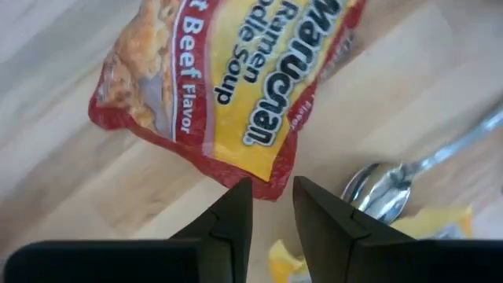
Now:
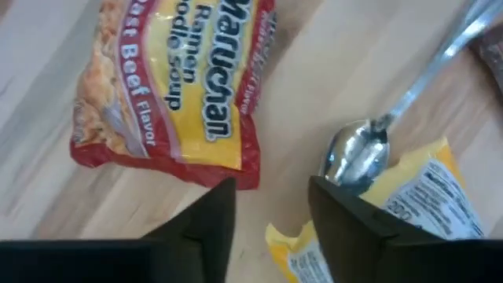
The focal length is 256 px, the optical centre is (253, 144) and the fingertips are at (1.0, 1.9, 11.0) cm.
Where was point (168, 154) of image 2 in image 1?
[198, 145]
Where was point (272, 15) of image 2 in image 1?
[350, 32]
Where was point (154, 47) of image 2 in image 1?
[222, 31]
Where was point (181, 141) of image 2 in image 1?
[216, 137]
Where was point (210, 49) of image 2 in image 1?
[283, 54]
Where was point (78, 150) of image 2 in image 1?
[98, 110]
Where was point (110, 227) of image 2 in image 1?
[109, 194]
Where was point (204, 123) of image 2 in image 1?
[248, 126]
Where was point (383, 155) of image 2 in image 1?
[402, 202]
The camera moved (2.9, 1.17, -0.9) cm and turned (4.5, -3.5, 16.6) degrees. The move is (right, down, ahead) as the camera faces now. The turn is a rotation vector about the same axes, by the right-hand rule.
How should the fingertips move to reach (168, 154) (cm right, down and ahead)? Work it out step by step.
In image 1: (198, 145)
Lens distortion: small
Corrected for the turn = (198, 145) rotated by (-4.5, 3.5, -16.6) degrees = (219, 178)
Shift in x = 219 - 168 = 51 px
Pixels from centre = 219 - 253 = -34 px
Depth = (focal length × move right - pixels from centre × move ahead) / shift = (256 × 2.9 - (-34) × (-0.9)) / 51 = (742.4 - 30.6) / 51 = 711.8 / 51 = 14.0 cm
Right of the camera = (x - centre x) × depth / focal length = (168 - 253) × 14.0 / 256 = -4.6 cm
Down from the camera = (y - centre y) × depth / focal length = (154 - 144) × 14.0 / 256 = 0.5 cm
From the fingertips = (right, down, depth) - fingertips = (-4.6, 0.5, 14.0) - (1.0, 1.9, 11.0) = (-5.6, -1.4, 3.0) cm
Between the fingers? no
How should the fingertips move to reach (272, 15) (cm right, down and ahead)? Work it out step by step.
In image 1: (350, 32)
Lens distortion: small
Corrected for the turn = (350, 32) rotated by (-4.5, 3.5, -16.6) degrees = (331, 28)
Shift in x = 331 - 272 = 59 px
Pixels from centre = 331 - 253 = 78 px
Depth = (focal length × move right - pixels from centre × move ahead) / shift = (256 × 2.9 - 78 × (-0.9)) / 59 = (742.4 - (-70.2)) / 59 = 812.6 / 59 = 13.8 cm
Right of the camera = (x - centre x) × depth / focal length = (272 - 253) × 13.8 / 256 = 1.0 cm
Down from the camera = (y - centre y) × depth / focal length = (15 - 144) × 13.8 / 256 = -7.0 cm
From the fingertips = (right, down, depth) - fingertips = (1.0, -7.0, 13.8) - (1.0, 1.9, 11.0) = (0.0, -8.9, 2.8) cm
Between the fingers? no
